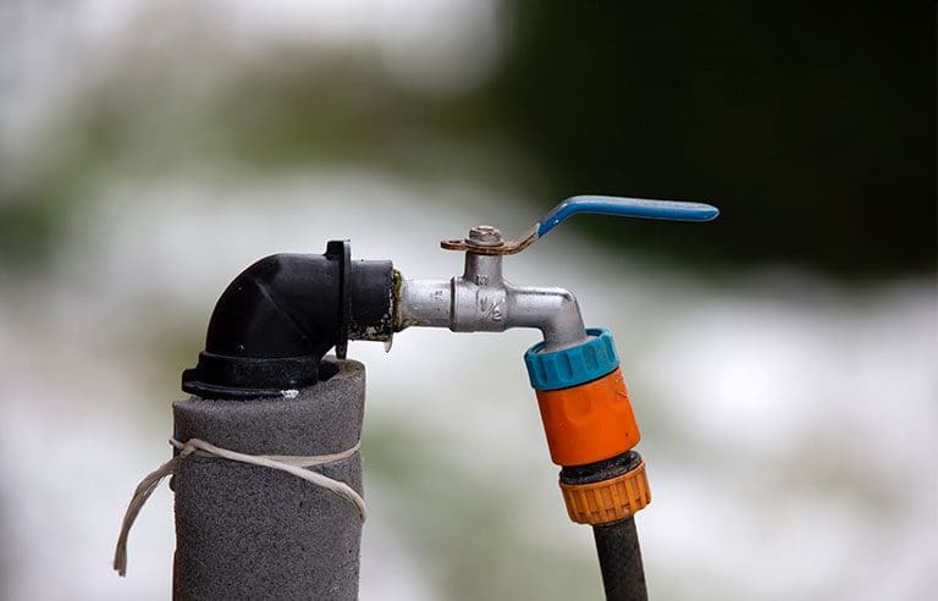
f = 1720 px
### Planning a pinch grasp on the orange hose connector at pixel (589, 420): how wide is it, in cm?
3.3 centimeters

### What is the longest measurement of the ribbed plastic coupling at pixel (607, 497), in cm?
3.2 centimeters

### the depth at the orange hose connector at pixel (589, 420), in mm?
643 millimeters

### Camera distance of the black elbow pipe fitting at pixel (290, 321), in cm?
62.5 centimeters

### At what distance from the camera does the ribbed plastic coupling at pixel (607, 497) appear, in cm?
64.9 centimeters

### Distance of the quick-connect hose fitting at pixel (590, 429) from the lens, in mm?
644 millimeters

